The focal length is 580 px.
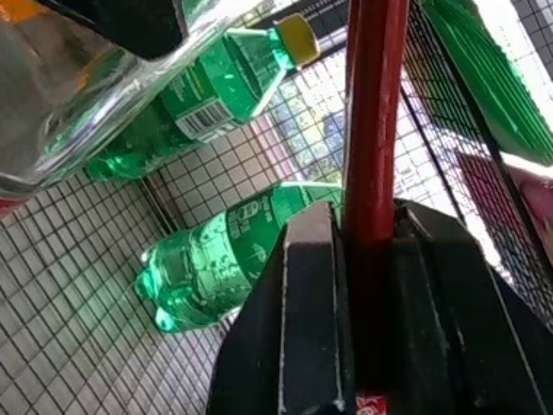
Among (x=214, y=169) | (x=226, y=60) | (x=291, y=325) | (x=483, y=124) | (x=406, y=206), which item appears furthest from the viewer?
(x=214, y=169)

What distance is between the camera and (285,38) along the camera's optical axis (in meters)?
0.33

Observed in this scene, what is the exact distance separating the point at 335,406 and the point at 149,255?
312 millimetres

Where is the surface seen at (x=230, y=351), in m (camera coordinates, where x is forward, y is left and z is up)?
(0.068, 0.005, -0.017)

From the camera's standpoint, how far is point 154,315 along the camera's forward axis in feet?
1.14

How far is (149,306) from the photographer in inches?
13.83

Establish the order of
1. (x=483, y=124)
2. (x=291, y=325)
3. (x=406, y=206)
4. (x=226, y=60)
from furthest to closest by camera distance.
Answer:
(x=226, y=60)
(x=483, y=124)
(x=406, y=206)
(x=291, y=325)

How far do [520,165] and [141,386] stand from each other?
0.695ft

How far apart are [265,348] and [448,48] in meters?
0.17

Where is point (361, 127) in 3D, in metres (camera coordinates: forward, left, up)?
(0.077, -0.012, 0.011)

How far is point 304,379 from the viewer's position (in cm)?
6.2

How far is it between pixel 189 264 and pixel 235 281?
0.03m

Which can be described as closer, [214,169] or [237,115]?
[237,115]

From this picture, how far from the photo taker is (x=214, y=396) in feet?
0.21

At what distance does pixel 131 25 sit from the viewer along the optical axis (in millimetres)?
71

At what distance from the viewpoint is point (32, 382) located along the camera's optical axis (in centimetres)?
23.0

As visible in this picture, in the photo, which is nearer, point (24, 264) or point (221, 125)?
point (24, 264)

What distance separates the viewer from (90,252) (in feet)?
1.04

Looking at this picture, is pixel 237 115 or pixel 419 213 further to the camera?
pixel 237 115

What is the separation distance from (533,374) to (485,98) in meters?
0.16

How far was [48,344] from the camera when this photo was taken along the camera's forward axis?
0.25 meters

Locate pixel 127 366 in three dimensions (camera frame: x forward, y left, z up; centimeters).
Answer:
(29.8, 7.4, -7.9)

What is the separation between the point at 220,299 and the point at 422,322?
274 mm
